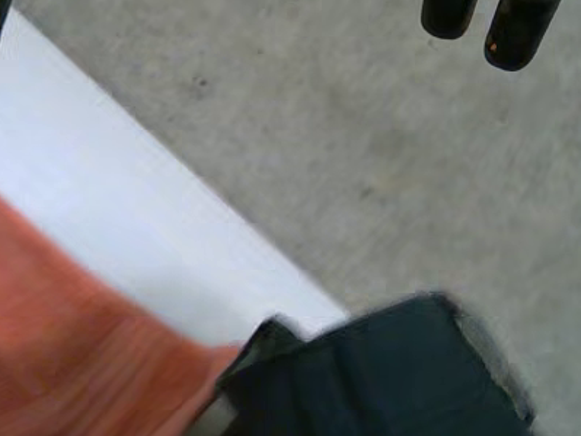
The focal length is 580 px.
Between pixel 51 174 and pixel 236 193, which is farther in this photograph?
pixel 236 193

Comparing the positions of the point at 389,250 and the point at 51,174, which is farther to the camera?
the point at 389,250

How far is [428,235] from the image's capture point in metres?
0.58

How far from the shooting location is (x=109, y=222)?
40.0cm

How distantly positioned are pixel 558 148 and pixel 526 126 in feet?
0.12

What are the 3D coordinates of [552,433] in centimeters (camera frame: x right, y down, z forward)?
(26.5, 21.8, 59.6)

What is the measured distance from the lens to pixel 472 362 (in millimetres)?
188

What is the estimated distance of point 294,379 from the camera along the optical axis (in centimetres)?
18.9

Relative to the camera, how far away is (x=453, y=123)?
55.0 cm

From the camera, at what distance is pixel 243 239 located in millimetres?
560

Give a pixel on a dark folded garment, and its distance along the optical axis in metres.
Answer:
(406, 435), 0.176 metres

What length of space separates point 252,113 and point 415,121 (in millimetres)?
162

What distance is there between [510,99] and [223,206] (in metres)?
0.30

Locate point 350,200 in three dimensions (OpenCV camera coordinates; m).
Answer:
(0.060, -0.018, 0.584)

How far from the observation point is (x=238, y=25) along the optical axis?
0.57m

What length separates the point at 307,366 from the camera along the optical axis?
188 millimetres

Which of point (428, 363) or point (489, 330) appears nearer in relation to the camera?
point (428, 363)

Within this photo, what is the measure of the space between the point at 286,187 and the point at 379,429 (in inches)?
16.86
